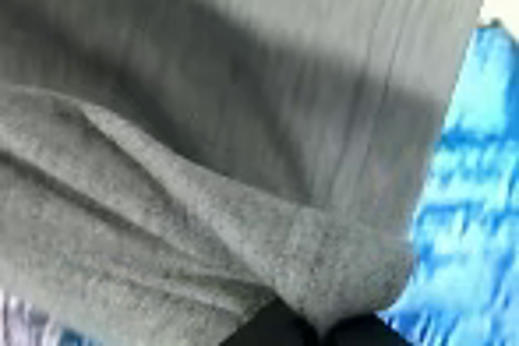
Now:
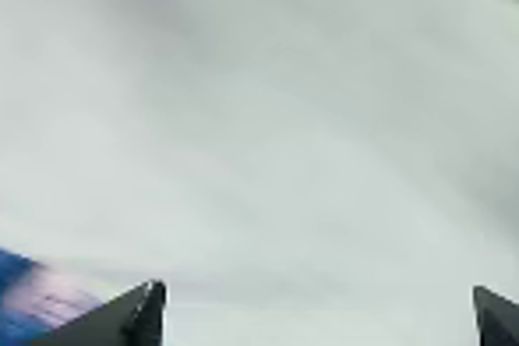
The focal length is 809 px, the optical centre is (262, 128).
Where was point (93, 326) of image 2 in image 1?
on the gripper
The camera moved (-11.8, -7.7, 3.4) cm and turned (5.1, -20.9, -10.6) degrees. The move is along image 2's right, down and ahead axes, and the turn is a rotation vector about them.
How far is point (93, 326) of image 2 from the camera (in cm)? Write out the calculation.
Same point in image 1: it moves with the camera, so can't triangulate
Depth by eye ≈ 16.2 cm
